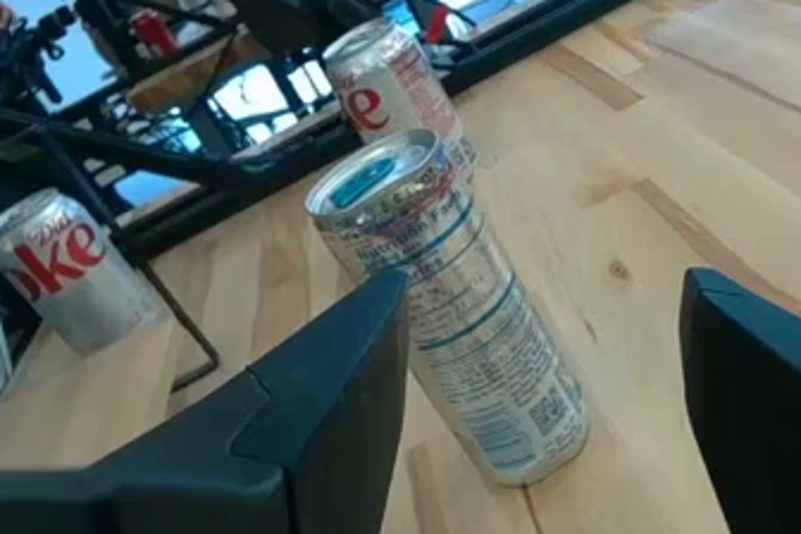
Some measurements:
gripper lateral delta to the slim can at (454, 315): 2.3 cm left
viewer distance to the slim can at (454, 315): 26.0 cm
